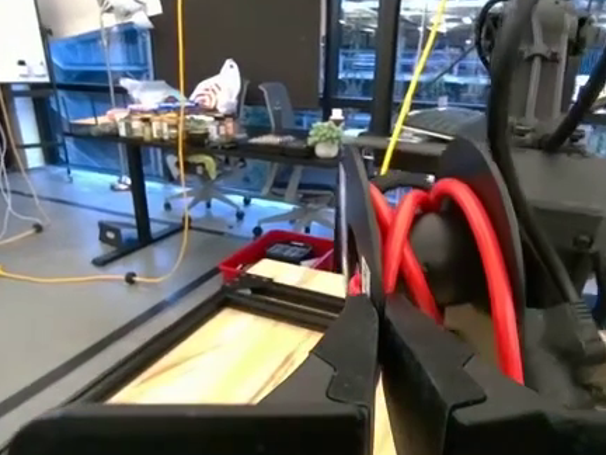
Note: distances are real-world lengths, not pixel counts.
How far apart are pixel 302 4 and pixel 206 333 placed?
3170 millimetres

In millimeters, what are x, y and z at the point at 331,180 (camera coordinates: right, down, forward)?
(193, -308, 3004)

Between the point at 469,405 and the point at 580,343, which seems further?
the point at 580,343

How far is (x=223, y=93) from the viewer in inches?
133.30

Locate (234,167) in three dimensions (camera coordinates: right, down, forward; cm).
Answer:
(-52.5, -46.2, 358.7)

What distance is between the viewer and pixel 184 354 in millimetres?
594

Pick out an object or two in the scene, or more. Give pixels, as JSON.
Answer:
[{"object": "red cord", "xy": [397, 246]}]

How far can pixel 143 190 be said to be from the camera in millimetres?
3040

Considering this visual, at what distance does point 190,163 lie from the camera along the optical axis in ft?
11.853

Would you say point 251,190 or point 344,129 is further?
point 251,190

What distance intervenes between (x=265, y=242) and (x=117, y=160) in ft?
8.355

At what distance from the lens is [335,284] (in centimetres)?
76.1

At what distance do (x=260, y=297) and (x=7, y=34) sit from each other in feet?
15.534

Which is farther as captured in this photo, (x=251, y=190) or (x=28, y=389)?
(x=251, y=190)

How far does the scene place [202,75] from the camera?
372.3 cm

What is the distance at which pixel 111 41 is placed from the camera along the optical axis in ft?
14.032

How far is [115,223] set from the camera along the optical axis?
10.561 ft

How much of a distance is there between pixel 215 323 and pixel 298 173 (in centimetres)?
242.2
